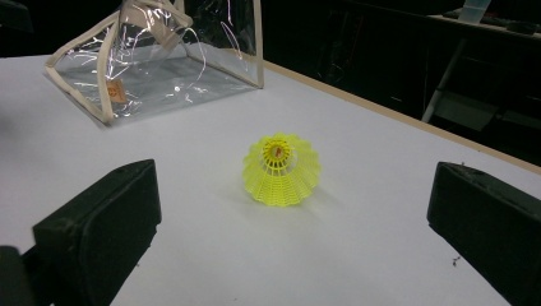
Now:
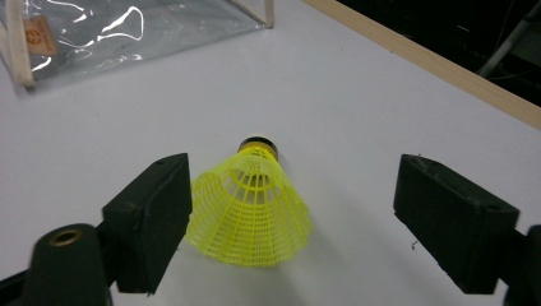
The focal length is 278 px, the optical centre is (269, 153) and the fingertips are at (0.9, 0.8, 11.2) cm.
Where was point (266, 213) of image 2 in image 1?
[287, 179]
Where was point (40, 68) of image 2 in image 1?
[118, 110]
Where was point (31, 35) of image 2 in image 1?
[110, 90]
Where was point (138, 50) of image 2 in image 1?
[176, 101]
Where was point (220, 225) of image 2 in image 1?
[261, 186]
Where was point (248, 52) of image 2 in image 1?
[250, 102]
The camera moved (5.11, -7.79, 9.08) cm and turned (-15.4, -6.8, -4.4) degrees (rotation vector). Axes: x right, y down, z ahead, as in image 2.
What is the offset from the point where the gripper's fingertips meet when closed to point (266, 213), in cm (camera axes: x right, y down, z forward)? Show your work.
Match in image 1: (287, 179)
Lens distortion: small
Without the rotation = (287, 179) rotated by (15.4, 6.8, 4.4) degrees = (322, 106)
Disparity in y = 106 - 213 = -107 px
Pixels from centre = 106 - 153 = -47 px
Depth = (focal length * move down - pixels from centre * move ahead) / disparity = (278 * (-7.79) - (-47) * 9.08) / (-107) = (-2165.62 - (-426.76)) / (-107) = -1738.86 / (-107) = 16.3 cm
Right of the camera = (x - centre x) * depth / focal length = (266 - 269) * 16.3 / 278 = -0.2 cm
Down from the camera = (y - centre y) * depth / focal length = (213 - 153) * 16.3 / 278 = 3.5 cm
From the fingertips = (right, down, depth) - fingertips = (-0.2, 3.5, 16.3) - (0.9, 0.8, 11.2) = (-1.1, 2.7, 5.1) cm
Would closing now pinch that exact spot? no
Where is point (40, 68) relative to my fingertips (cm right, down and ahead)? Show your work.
Match in image 1: (118, 110)
Lens distortion: small
Without the rotation = (118, 110) rotated by (15.4, 6.8, 4.4) degrees = (154, 22)
Disparity in x = 154 - 40 = 114 px
Pixels from centre = 154 - 269 = -115 px
Depth = (focal length * move right - pixels from centre * move ahead) / disparity = (278 * 5.11 - (-115) * 9.08) / 114 = (1420.58 - (-1044.2)) / 114 = 2464.78 / 114 = 21.6 cm
Right of the camera ≈ -18.0 cm
Down from the camera ≈ -6.7 cm
From the fingertips = (right, down, depth) - fingertips = (-18.0, -6.7, 21.6) - (0.9, 0.8, 11.2) = (-18.9, -7.5, 10.4) cm
Would closing now pinch that exact spot? no
